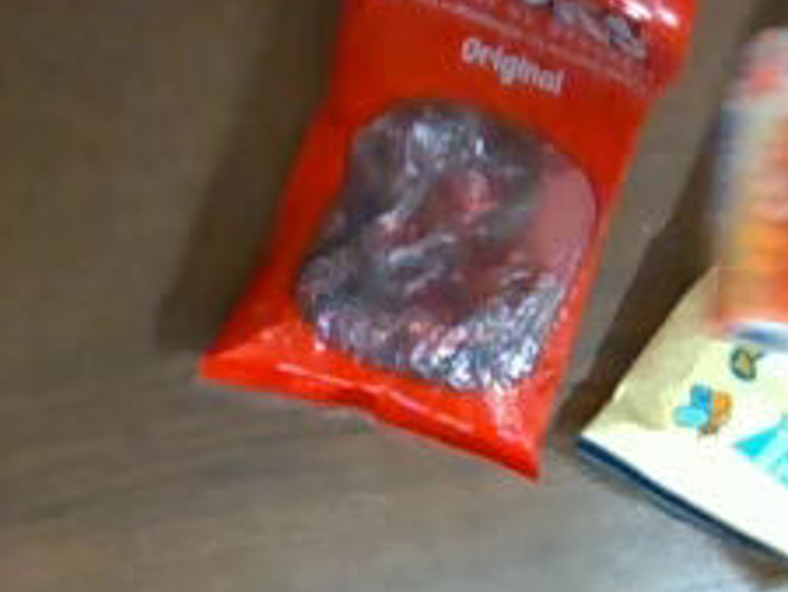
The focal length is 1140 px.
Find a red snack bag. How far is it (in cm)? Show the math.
Location: (520, 8)
Endpoints: (328, 99), (614, 194)
Size in pixels = sqrt((614 - 328)^2 + (194 - 99)^2) = 301 px
Real size: about 8.6 cm
Distance from the camera = focal length * real size / size in pixels = 1140 * 8.6 / 301 = 32.6 cm
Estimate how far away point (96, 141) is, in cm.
32.1
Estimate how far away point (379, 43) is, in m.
0.309
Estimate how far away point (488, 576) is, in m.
0.382
